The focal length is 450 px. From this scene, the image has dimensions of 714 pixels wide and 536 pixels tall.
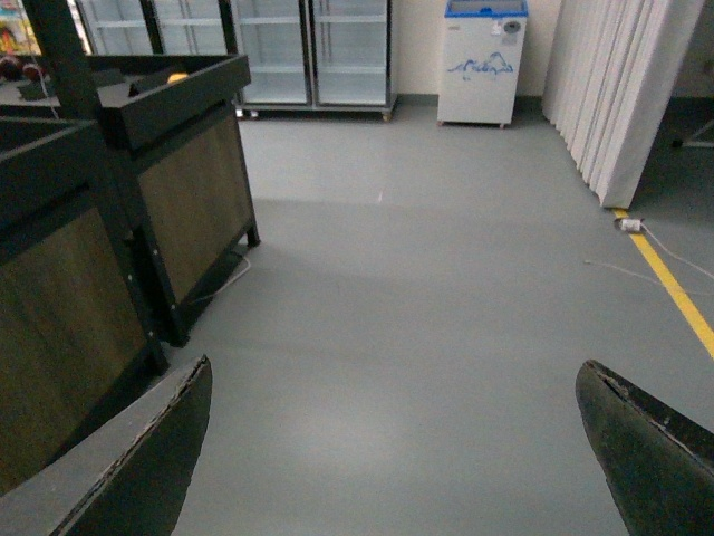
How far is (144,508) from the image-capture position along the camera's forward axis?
0.243 feet

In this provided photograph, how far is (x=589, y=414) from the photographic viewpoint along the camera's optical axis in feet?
0.312

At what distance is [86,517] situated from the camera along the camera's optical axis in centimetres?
6.1

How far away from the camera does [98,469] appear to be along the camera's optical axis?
6.5 cm

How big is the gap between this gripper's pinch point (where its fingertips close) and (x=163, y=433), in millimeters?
48

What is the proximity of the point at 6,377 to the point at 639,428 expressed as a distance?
3.306 feet

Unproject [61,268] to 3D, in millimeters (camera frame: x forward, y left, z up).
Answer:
(895, 601, 10)

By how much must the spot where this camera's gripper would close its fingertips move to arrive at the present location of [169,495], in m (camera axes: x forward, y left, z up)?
(-0.019, 0.043, -0.019)

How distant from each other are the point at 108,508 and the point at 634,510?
91 millimetres

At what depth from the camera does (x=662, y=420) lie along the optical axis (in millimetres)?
77

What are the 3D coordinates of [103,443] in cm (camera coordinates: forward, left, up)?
(7.0, 4.1, -2.7)

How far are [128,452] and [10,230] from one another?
36.84 inches

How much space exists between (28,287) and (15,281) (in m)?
0.027

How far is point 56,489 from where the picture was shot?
0.062m

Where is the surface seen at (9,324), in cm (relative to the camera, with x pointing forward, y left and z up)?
(79.7, 63.0, -9.2)

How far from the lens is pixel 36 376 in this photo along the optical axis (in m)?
0.851

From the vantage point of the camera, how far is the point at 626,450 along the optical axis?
0.083m

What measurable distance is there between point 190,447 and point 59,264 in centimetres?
98.2

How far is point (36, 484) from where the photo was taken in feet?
0.206
